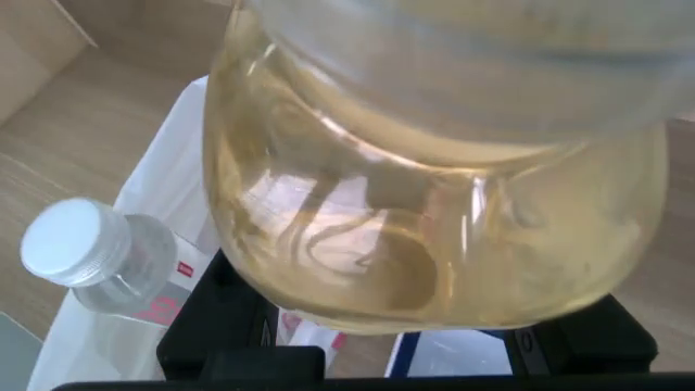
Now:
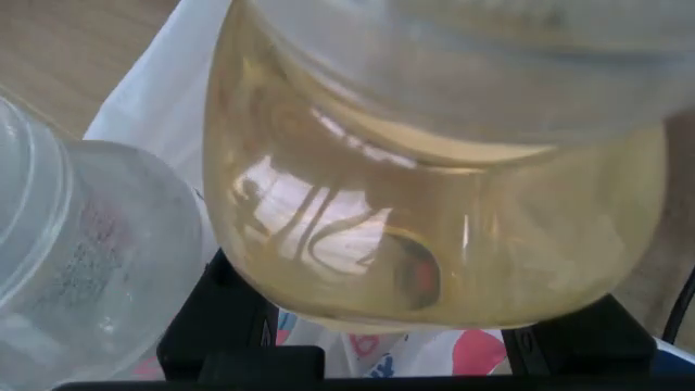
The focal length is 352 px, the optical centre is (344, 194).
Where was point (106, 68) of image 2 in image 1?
[110, 152]
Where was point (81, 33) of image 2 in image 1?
[90, 126]
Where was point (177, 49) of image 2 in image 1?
[161, 153]
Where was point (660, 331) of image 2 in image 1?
hidden
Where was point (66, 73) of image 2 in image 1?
[81, 157]
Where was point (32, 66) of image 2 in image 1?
[55, 154]
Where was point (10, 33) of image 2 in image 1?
[37, 130]
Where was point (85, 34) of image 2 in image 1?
[92, 127]
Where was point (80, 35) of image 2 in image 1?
[89, 128]
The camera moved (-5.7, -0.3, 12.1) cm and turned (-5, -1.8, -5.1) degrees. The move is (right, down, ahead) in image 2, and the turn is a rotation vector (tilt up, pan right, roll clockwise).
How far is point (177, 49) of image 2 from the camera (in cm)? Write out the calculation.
In image 1: (161, 153)
Lens distortion: small
With the camera's turn undone = (161, 153) rotated by (5, 1.8, 5.1) degrees = (178, 107)
Shift in y = 107 - 49 = 58 px
Pixels from centre = 107 - 194 = -87 px
Depth = (focal length * move down - pixels from centre * move ahead) / shift = (352 * (-0.3) - (-87) * 12.1) / 58 = (-105.6 - (-1052.7)) / 58 = 947.1 / 58 = 16.3 cm
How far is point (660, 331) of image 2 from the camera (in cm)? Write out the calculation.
In image 1: hidden, so can't triangulate
Estimated depth: about 17.6 cm
